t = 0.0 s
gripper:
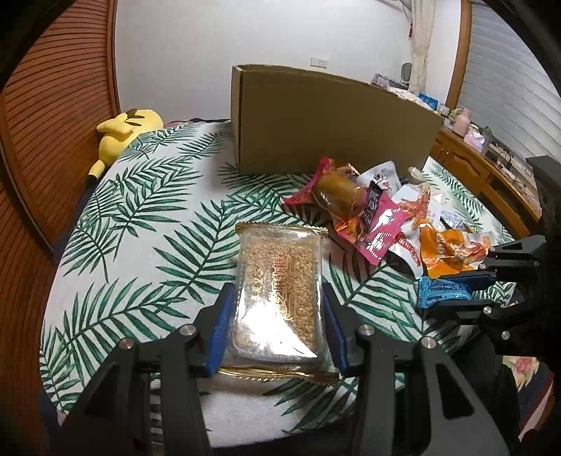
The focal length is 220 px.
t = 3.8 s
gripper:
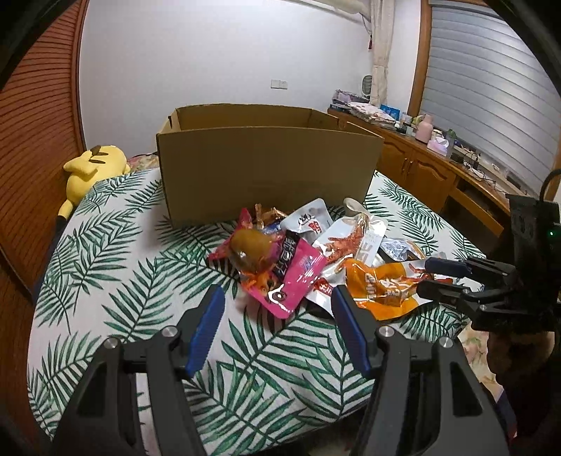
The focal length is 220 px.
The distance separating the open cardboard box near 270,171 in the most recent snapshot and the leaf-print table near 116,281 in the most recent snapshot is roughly 22 centimetres.
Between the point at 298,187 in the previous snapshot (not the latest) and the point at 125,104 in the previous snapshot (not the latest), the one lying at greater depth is the point at 125,104 in the previous snapshot (not the latest).
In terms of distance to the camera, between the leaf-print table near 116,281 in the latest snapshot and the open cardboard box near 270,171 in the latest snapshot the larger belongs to the open cardboard box.
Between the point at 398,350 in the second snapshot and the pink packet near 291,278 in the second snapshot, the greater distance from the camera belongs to the pink packet near 291,278 in the second snapshot.
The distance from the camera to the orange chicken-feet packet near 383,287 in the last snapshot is 19 centimetres.
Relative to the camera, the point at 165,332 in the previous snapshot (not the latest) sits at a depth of 12 centimetres.
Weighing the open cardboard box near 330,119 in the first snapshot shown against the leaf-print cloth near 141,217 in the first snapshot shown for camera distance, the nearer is the leaf-print cloth.
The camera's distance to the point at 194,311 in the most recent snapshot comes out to 9 centimetres.
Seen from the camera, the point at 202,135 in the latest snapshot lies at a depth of 19 centimetres.
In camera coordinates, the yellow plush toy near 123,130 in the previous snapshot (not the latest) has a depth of 60 centimetres.
